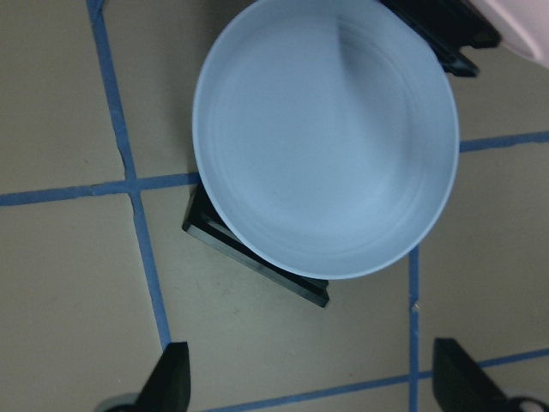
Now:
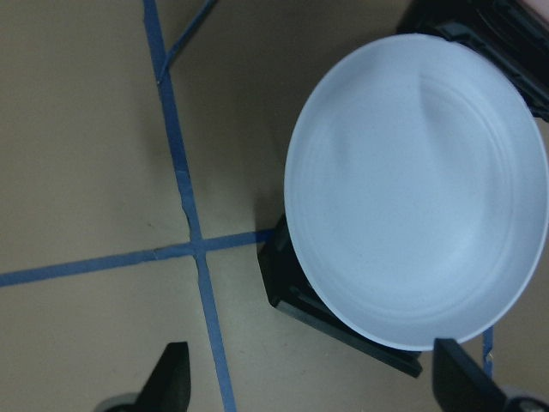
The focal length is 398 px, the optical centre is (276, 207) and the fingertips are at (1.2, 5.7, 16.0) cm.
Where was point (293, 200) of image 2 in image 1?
[204, 134]
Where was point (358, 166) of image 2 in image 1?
[275, 110]
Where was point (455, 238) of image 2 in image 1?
[371, 183]
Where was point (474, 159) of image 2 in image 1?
[392, 110]
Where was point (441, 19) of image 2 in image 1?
out of view
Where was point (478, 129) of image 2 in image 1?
[395, 82]
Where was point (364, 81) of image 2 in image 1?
[280, 26]
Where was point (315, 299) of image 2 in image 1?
[228, 230]
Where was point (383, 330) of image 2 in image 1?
[294, 260]
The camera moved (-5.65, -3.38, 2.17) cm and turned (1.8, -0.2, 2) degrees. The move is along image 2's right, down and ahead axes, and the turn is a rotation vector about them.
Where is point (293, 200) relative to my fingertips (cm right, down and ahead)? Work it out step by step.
Match in image 1: (204, 134)
Lens distortion: small
With the camera's turn undone = (204, 134) rotated by (-1.8, 0.2, -2) degrees = (204, 149)
Disparity in x = 204 - 293 = -89 px
Pixels from centre = 204 - 276 = -72 px
Depth = (focal length × move right - pixels from centre × move ahead) / disparity = (398 × (-5.65) - (-72) × 2.17) / (-89) = (-2248.7 - (-156.24)) / (-89) = -2092.46 / (-89) = 23.5 cm
Right of the camera = (x - centre x) × depth / focal length = (293 - 276) × 23.5 / 398 = 1.0 cm
Down from the camera = (y - centre y) × depth / focal length = (200 - 207) × 23.5 / 398 = -0.4 cm
From the fingertips = (right, down, depth) - fingertips = (1.0, -0.4, 23.5) - (1.2, 5.7, 16.0) = (-0.2, -6.1, 7.5) cm
Between the fingers? no
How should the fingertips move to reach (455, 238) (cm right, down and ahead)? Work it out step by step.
Match in image 1: (371, 183)
Lens distortion: small
With the camera's turn undone = (371, 183) rotated by (-1.8, 0.2, -2) degrees = (372, 192)
Disparity in x = 372 - 455 = -83 px
Pixels from centre = 372 - 276 = 96 px
Depth = (focal length × move right - pixels from centre × move ahead) / disparity = (398 × (-5.65) - 96 × 2.17) / (-83) = (-2248.7 - 208.32) / (-83) = -2457.02 / (-83) = 29.6 cm
Right of the camera = (x - centre x) × depth / focal length = (455 - 276) × 29.6 / 398 = 13.3 cm
Down from the camera = (y - centre y) × depth / focal length = (238 - 207) × 29.6 / 398 = 2.3 cm
From the fingertips = (right, down, depth) - fingertips = (13.3, 2.3, 29.6) - (1.2, 5.7, 16.0) = (12.1, -3.4, 13.6) cm
Between the fingers? no
